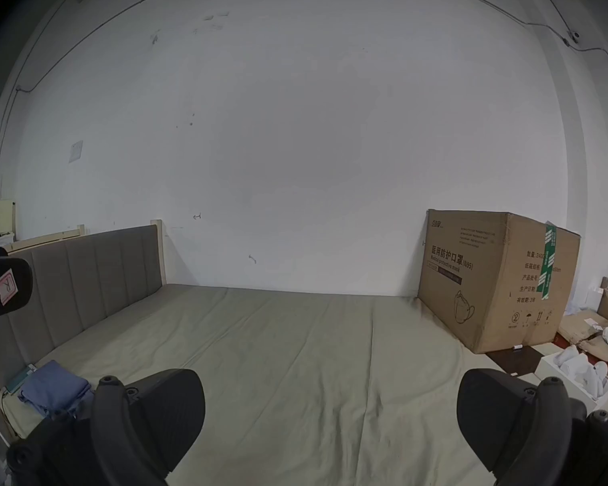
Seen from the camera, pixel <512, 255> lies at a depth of 51.0 cm.
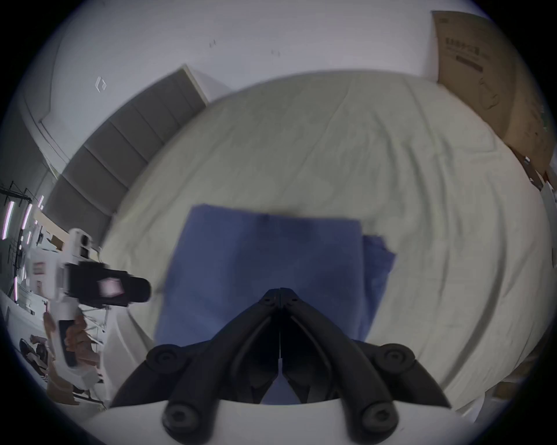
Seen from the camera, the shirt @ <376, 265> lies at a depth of 13.9 cm.
